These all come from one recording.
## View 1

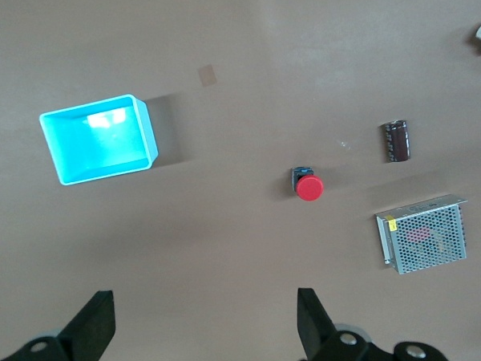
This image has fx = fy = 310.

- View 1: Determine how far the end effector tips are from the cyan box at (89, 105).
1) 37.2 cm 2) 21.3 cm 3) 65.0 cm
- 1
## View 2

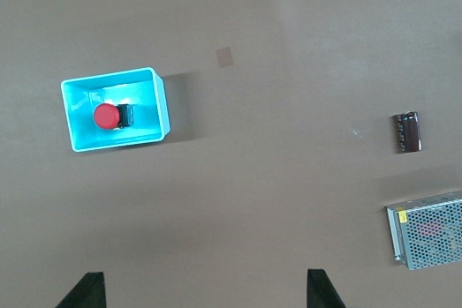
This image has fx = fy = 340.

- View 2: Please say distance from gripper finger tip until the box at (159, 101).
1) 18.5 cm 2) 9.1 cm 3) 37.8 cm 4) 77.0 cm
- 3
